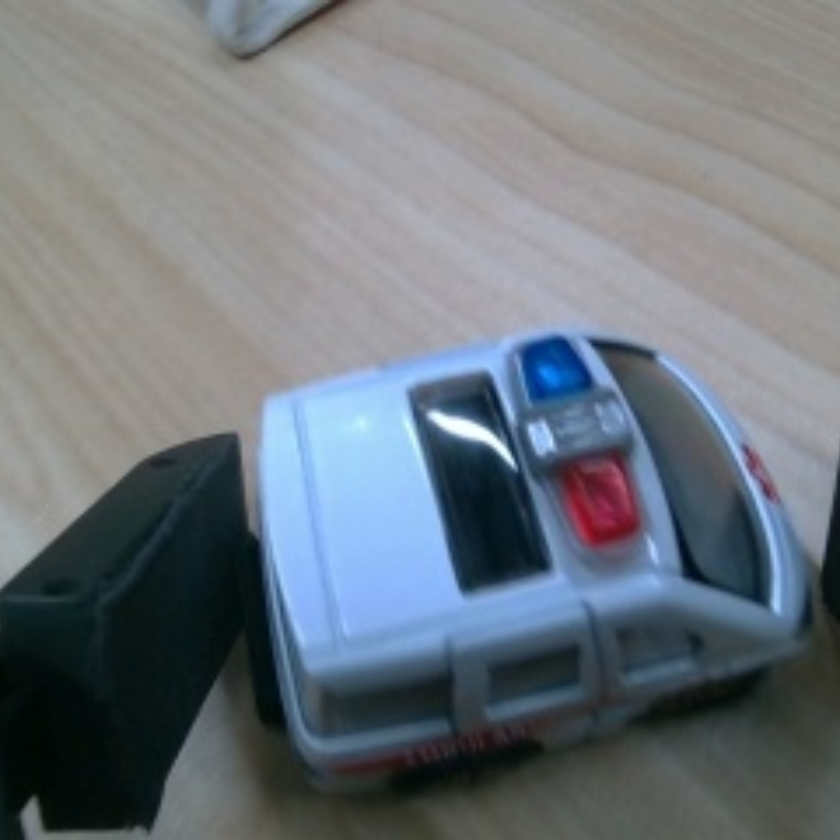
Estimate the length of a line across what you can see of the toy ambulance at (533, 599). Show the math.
Actual size: about 4.8 cm
Endpoints: (471, 347), (569, 741)
Size in the image = sqrt((569 - 471)^2 + (741 - 347)^2) = 406 px
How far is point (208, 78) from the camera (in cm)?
15.5
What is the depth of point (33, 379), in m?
0.121
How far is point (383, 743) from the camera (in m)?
0.079
